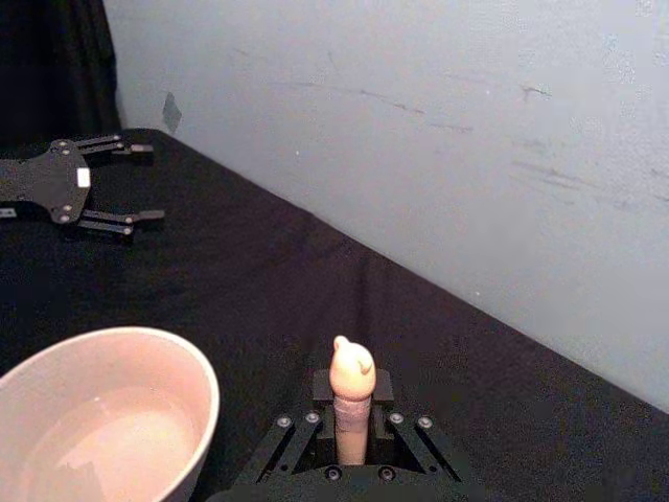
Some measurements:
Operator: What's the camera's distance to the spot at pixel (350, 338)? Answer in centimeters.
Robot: 38.4 cm.
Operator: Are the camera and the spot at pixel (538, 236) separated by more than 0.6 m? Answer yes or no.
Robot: No.
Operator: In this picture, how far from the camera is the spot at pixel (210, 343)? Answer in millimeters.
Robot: 366 mm.
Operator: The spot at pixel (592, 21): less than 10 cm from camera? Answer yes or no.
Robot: No.
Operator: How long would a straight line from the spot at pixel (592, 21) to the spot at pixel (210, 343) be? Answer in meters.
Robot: 0.392 m.
